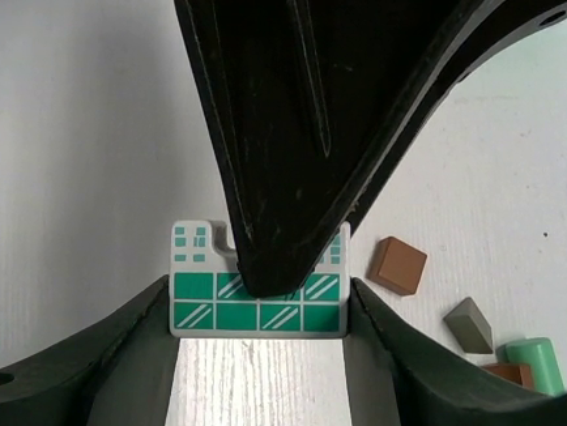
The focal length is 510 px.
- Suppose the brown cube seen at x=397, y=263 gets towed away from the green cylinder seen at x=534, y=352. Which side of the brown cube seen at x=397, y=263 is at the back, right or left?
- Right.
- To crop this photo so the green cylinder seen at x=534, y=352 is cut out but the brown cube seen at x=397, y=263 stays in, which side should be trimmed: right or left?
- Right.
